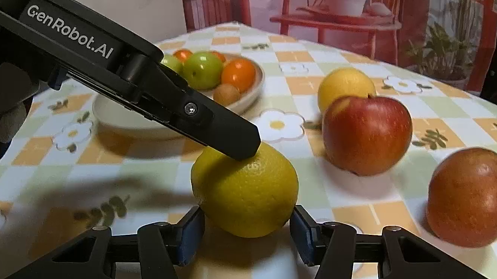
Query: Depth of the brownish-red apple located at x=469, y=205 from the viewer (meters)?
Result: 0.112
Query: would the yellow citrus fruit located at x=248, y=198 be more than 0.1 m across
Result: no
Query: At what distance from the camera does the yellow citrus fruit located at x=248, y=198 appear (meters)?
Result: 0.118
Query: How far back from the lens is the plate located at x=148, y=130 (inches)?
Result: 9.0
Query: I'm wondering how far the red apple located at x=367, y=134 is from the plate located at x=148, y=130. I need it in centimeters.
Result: 17.3
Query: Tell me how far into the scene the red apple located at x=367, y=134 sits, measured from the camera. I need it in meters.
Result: 0.166
